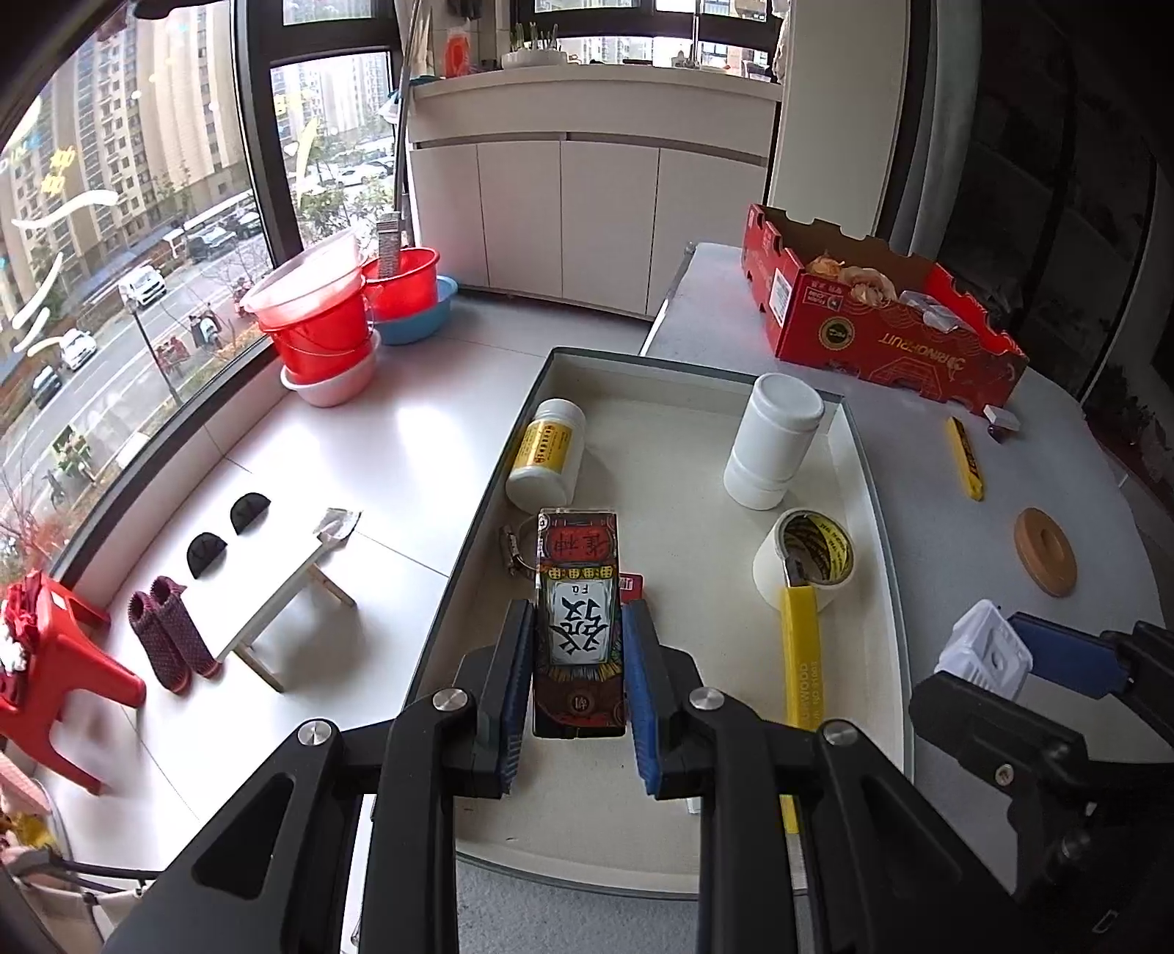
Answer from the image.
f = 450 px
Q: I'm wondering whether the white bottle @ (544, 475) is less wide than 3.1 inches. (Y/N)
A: Y
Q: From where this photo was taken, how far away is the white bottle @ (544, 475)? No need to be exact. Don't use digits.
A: nine inches
